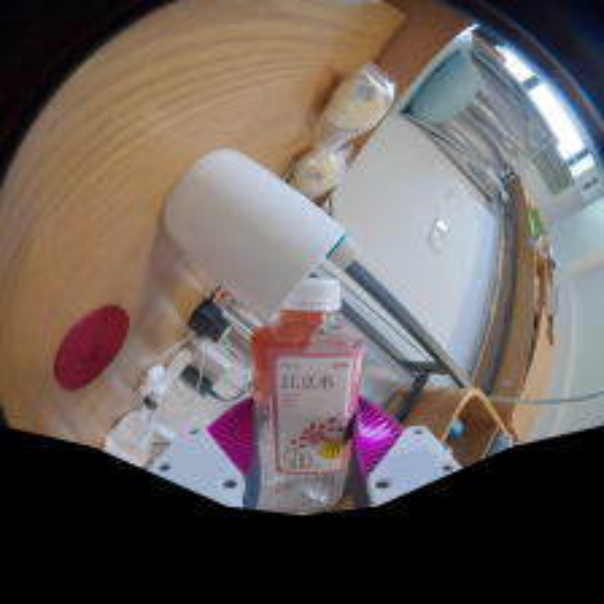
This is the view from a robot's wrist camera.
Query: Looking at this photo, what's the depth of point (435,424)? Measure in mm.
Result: Maybe 397 mm.
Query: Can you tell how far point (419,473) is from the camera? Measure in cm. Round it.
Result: Approximately 6 cm.
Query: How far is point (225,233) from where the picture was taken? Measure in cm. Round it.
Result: It's 10 cm away.
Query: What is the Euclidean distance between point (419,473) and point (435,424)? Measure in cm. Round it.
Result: Approximately 46 cm.
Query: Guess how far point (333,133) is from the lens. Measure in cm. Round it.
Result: I'd say 17 cm.
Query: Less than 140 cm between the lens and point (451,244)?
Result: Yes.
